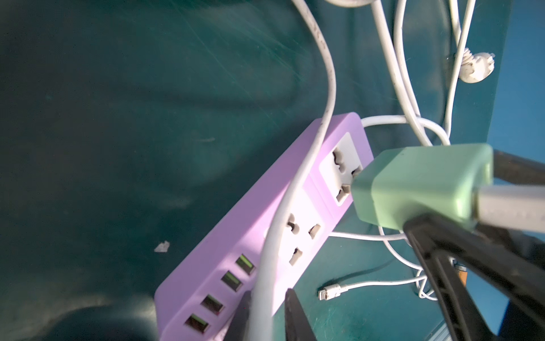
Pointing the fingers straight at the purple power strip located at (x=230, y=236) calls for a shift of 2 cm left and 2 cm up.
